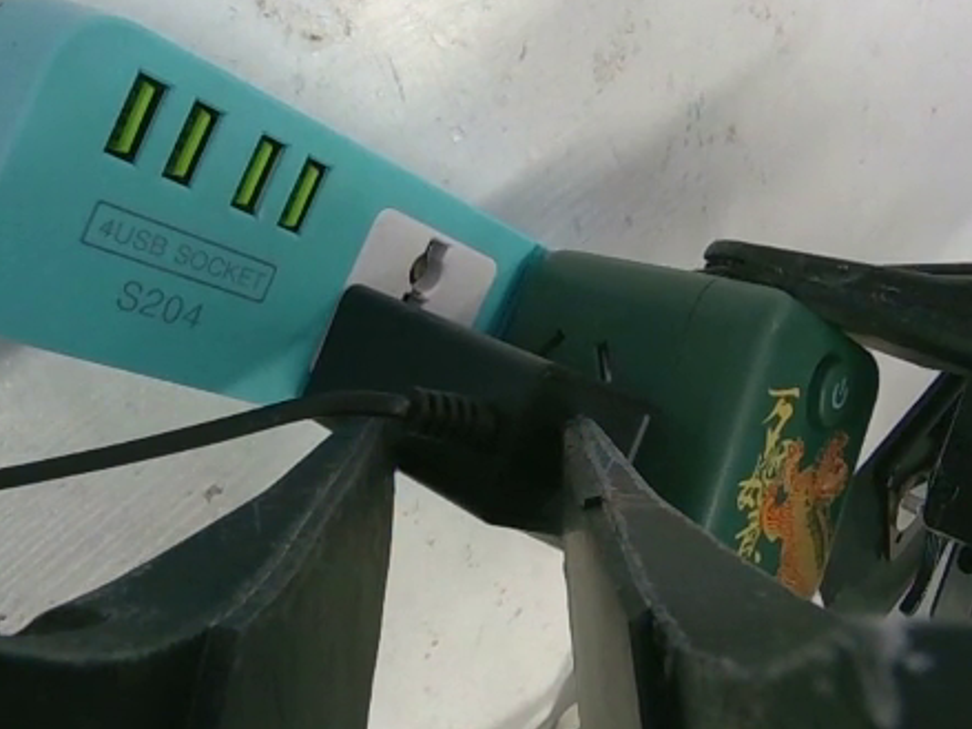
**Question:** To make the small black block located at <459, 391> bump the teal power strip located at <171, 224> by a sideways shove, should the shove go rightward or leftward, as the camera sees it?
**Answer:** leftward

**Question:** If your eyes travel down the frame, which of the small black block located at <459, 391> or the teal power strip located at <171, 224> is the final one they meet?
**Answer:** the small black block

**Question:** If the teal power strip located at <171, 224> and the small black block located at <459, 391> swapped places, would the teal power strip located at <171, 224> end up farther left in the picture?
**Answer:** no

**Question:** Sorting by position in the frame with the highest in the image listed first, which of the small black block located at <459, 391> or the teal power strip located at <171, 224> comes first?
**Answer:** the teal power strip

